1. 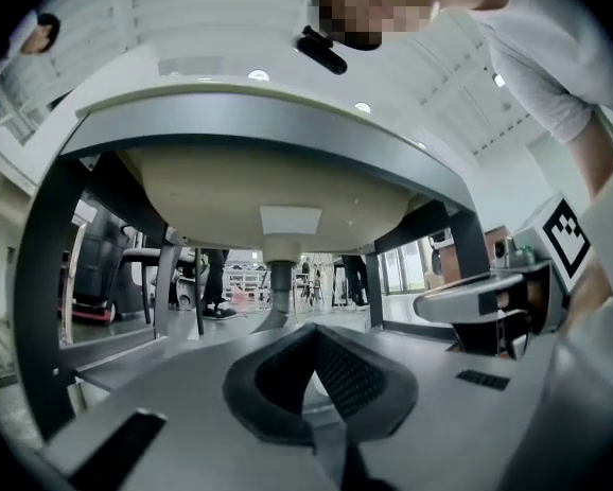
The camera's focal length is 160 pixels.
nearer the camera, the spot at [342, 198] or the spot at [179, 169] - The spot at [179, 169].
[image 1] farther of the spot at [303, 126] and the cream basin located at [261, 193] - The cream basin located at [261, 193].
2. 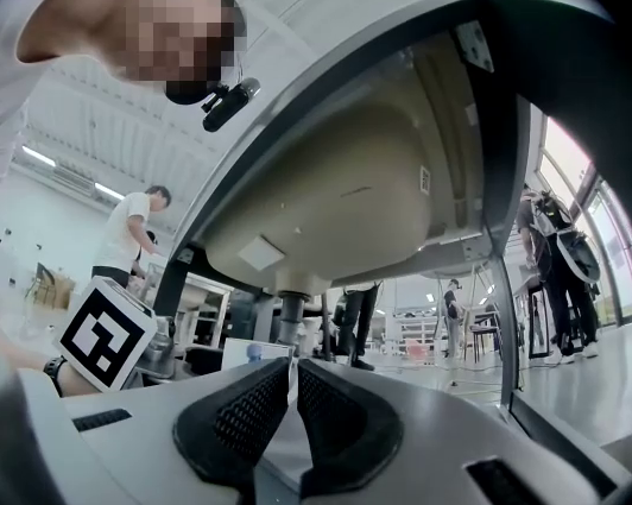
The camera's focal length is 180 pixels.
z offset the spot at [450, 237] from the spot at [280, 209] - 13 cm.
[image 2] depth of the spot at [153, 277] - 66 cm.
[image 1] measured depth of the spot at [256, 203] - 21 cm.
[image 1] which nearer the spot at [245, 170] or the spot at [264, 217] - The spot at [245, 170].
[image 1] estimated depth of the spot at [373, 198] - 24 cm.
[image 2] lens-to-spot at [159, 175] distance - 250 cm.
